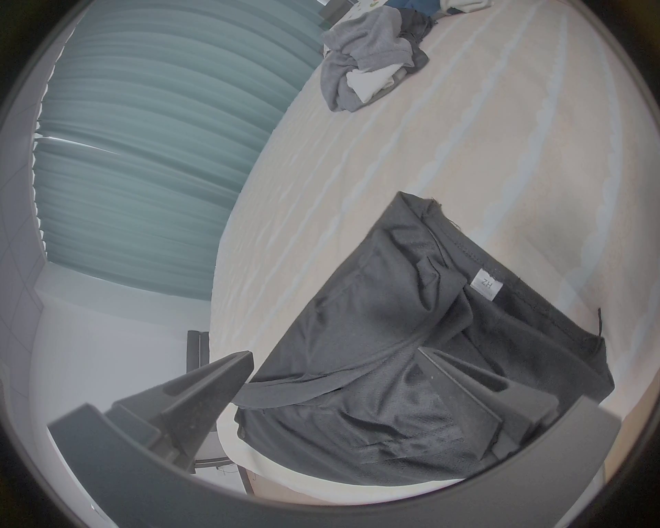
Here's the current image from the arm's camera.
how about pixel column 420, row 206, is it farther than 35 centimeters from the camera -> nope
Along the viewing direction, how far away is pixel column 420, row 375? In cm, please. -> 10.5 centimeters
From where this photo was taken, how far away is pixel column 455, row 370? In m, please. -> 0.059 meters
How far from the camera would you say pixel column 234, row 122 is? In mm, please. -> 1008 millimeters
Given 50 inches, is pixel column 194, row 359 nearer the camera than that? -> nope
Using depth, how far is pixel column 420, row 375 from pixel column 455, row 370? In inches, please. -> 2.3 inches
